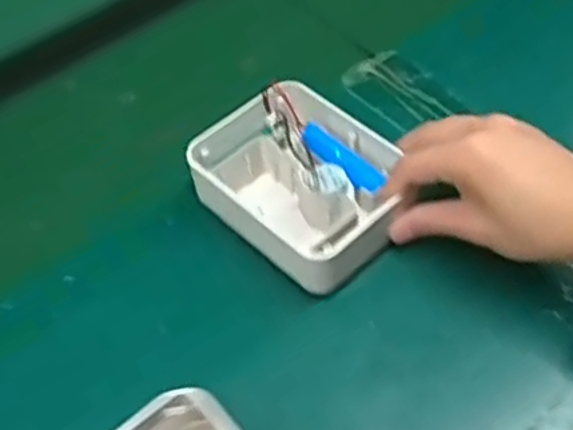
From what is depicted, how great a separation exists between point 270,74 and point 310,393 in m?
0.282

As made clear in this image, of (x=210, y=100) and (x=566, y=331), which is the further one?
(x=210, y=100)

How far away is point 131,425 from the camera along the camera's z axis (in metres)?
0.393

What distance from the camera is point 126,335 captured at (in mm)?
497

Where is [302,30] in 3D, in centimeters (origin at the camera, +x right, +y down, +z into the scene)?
(1.4, -15.6, 67.4)

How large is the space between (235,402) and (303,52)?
1.009 ft

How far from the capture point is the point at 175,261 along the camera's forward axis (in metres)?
0.512

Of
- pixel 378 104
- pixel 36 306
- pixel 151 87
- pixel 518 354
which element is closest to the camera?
pixel 518 354

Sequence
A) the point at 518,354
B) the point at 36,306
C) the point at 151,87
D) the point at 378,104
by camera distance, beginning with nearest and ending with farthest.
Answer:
the point at 518,354
the point at 36,306
the point at 378,104
the point at 151,87

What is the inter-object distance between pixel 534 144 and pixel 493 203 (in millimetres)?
40

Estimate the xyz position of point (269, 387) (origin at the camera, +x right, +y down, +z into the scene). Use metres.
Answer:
(-0.010, 0.100, 0.465)

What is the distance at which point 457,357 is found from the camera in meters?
0.456

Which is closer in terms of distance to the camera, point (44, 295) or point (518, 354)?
point (518, 354)

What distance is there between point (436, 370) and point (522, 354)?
0.054 meters

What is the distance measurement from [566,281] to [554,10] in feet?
0.954

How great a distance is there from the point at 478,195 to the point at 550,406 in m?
0.124

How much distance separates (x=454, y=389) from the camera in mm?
444

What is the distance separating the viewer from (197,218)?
52.5 centimetres

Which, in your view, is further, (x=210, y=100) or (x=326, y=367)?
(x=210, y=100)

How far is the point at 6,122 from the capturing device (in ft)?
2.108

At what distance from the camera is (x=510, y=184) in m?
0.433

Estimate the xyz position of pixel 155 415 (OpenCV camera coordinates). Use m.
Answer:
(-0.065, 0.100, 0.402)

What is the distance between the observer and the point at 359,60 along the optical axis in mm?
623
